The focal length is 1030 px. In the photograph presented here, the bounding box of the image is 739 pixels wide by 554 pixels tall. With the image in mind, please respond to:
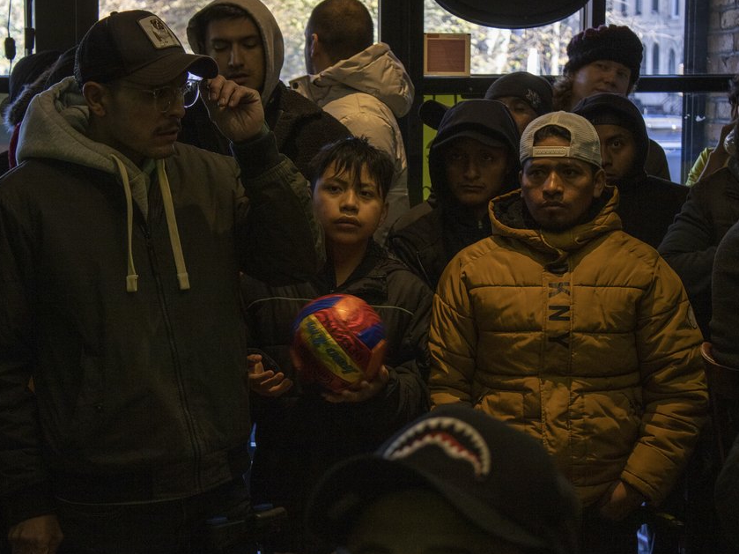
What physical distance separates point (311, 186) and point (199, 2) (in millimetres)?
2371

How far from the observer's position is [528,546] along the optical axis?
129cm

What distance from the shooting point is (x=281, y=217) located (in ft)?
8.24

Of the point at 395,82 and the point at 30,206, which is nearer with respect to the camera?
the point at 30,206

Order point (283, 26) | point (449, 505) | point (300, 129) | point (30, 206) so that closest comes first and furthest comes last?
point (449, 505)
point (30, 206)
point (300, 129)
point (283, 26)

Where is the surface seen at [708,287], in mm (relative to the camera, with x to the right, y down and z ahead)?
(1079, 34, 3295)

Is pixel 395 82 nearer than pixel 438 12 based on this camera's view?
Yes

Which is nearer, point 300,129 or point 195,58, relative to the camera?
point 195,58

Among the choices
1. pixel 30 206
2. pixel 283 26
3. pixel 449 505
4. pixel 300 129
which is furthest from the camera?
pixel 283 26

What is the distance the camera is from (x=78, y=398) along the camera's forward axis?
7.55 ft

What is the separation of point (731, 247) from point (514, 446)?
1752 millimetres

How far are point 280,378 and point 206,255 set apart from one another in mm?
477

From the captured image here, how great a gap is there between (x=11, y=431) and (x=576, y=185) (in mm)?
1779

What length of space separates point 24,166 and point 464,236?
5.25 feet

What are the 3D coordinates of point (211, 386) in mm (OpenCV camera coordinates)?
(-372, 258, 2419)

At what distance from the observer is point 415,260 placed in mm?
3443

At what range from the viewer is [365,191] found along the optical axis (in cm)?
317

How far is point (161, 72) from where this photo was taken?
7.89 ft

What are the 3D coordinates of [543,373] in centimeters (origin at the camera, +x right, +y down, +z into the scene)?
(50, 28, 296)

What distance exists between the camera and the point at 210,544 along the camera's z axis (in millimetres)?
2399

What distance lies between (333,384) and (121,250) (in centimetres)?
69

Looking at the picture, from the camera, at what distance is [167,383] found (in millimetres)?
2359

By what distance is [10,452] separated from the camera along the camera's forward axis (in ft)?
7.52
